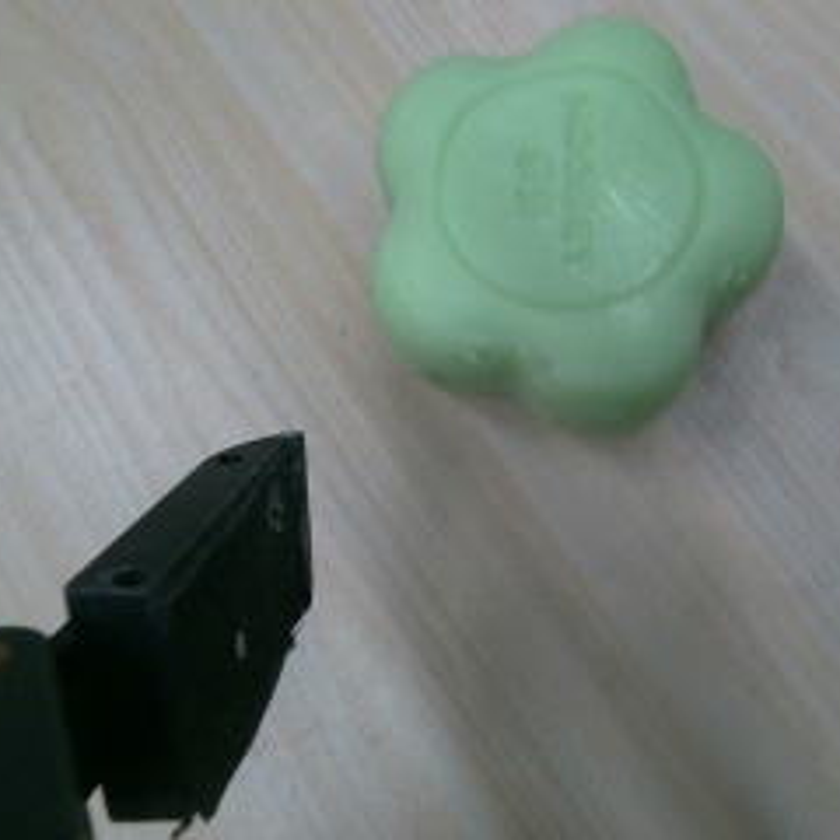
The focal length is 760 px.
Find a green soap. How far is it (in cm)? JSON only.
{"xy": [582, 236], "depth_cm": 10.7}
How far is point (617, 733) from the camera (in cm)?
13.2
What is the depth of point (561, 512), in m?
0.138
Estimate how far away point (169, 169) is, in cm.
15.0
